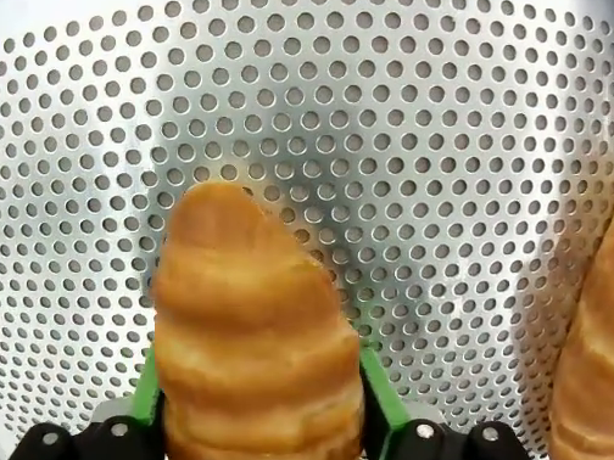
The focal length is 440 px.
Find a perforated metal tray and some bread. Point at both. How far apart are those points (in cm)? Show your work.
Perforated metal tray: at (434, 104), depth ≈ 11.6 cm
Bread: at (257, 347), depth ≈ 10.4 cm
Difference across the image ≈ 8.2 cm
Depth difference = 11.6 − 10.4 = 1.2 cm
Total distance = √(difference across the image² + depth difference²) = √(8.2² + 1.2²) = 8.3 cm
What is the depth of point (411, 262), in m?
0.134
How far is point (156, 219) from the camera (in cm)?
13.5
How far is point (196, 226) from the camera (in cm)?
10.8
